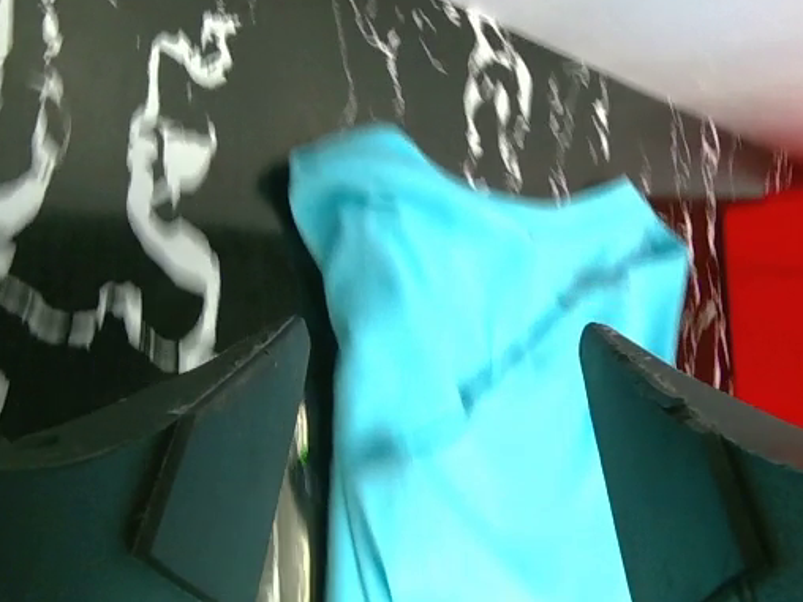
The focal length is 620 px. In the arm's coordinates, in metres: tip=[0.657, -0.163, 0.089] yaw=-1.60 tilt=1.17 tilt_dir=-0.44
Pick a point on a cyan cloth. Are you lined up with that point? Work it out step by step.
Cyan cloth: at (471, 526)
Spot straight below the gripper: (335, 339)
Error right in the picture ~ 0.065 m
Error up in the picture ~ -0.066 m
Picture right, in the arm's axes = (cos(yaw), sin(yaw)) = (cos(-1.60), sin(-1.60)) = (-0.029, -1.000)
Picture up, in the arm's axes = (-sin(yaw), cos(yaw)) = (1.000, -0.029)
Move = error right * picture right + error up * picture up = 0.065 * (-0.029, -1.000) + (-0.066) * (1.000, -0.029) = (-0.068, -0.063) m
Goal = tip + move = (0.657, -0.163) + (-0.068, -0.063) = (0.589, -0.226) m
Length of the move = sqrt((-0.068)**2 + (-0.063)**2) = 0.093 m
Lined up (within 0.02 m)? 0.093 >= 0.02, so no
